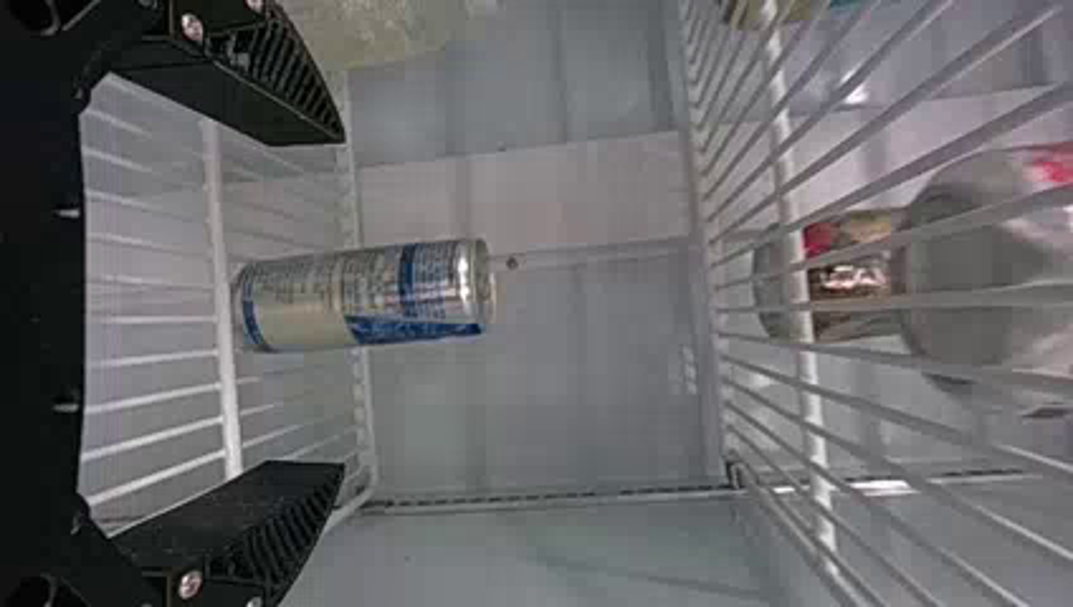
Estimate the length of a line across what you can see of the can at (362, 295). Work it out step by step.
Physical size ≈ 4.8 cm
Opposite edges: (358, 251), (367, 344)
Apparent size = √((367 − 358)² + (344 − 251)²) = 93 px
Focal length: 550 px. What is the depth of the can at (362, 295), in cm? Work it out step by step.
Distance = focal length × physical size / apparent size = 550 × 4.8 / 93 = 28.4 cm
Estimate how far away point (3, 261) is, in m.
0.071
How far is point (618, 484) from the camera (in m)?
0.423
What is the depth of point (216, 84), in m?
0.129
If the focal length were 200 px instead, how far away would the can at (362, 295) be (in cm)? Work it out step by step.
Distance = focal length × physical size / apparent size = 200 × 4.8 / 93 = 10.3 cm
